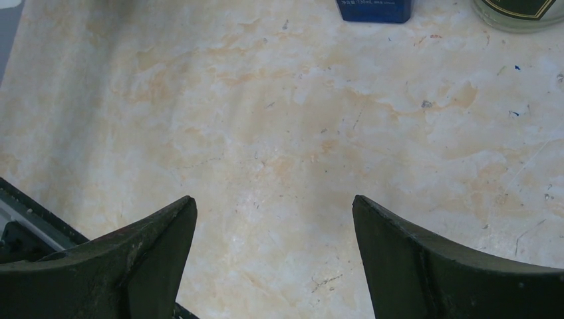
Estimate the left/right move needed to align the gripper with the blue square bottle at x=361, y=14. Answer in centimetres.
7.2 cm to the right

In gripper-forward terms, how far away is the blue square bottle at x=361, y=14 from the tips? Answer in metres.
0.173 m

